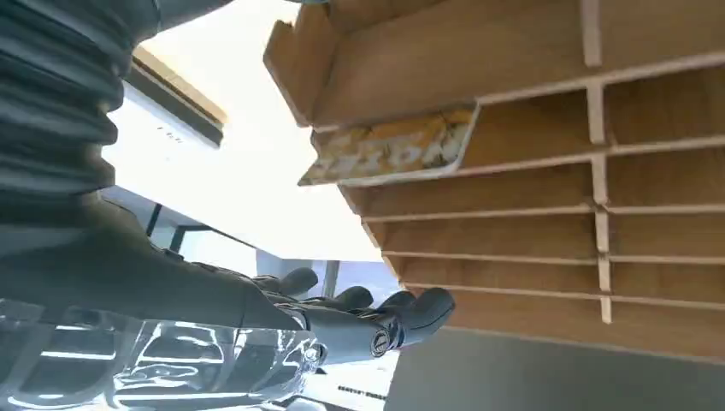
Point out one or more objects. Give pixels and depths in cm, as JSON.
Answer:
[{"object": "card", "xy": [388, 154], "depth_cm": 11.0}]

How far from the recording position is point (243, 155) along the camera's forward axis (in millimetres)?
367

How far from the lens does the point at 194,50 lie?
23.8cm

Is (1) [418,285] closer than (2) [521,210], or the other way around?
(2) [521,210]

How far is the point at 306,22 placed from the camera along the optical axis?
147mm

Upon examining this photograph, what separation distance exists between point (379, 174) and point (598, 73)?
63 mm

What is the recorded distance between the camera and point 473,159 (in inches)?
5.23

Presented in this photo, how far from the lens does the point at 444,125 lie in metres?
0.112

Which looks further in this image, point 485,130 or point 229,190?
point 229,190

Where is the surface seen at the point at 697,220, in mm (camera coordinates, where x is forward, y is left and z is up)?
(132, -120, -4)

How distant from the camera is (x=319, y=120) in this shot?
0.480 ft

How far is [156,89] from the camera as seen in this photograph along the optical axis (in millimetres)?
262

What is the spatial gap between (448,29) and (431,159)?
62 mm

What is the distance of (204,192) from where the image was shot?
0.481 m

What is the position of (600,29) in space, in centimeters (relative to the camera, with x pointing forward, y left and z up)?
(9.3, -6.0, 4.5)

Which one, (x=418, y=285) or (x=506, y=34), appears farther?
(x=418, y=285)

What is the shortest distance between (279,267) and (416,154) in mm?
1503
